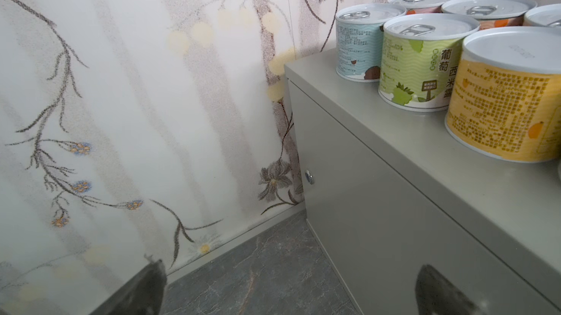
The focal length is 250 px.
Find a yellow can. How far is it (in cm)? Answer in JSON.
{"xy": [531, 72], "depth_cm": 14.1}
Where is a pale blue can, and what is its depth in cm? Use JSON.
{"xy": [359, 20], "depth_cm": 26.7}
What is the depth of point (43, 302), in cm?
43.7
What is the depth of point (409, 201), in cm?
20.0
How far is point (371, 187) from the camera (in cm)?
24.9
